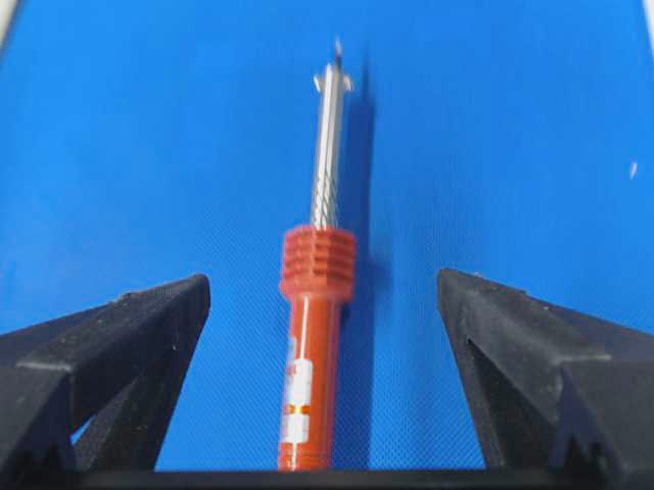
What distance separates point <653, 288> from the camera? About 204 mm.
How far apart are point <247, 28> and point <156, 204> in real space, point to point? About 96 mm.
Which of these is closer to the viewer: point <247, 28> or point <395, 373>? Point <395, 373>.
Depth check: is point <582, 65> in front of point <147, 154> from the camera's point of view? Yep.
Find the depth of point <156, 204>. About 282 mm.
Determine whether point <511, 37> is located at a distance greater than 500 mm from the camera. Nope.
